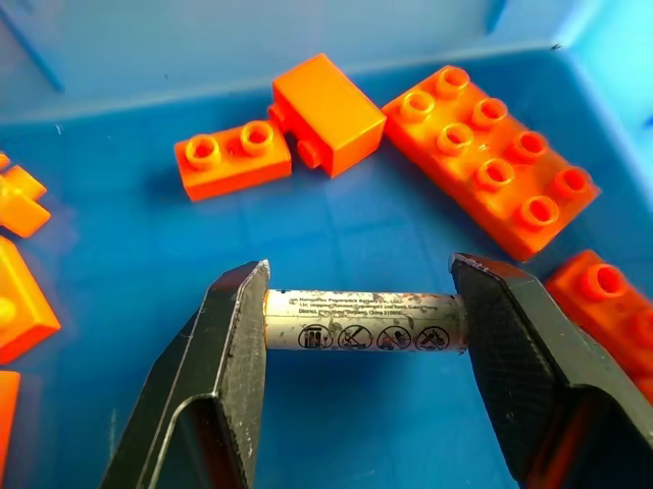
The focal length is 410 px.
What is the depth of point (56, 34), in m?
0.10
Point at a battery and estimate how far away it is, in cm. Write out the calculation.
Pixel: (365, 323)
Endpoints: (265, 319), (465, 323)
Span in the image = √((465 - 265)² + (323 - 319)²) = 200 px
Actual span ≈ 4.6 cm
Distance = focal length · actual span / span in the image = 410 · 4.6 / 200 = 9.4 cm
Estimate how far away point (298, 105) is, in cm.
10.9
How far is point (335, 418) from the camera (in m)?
0.09
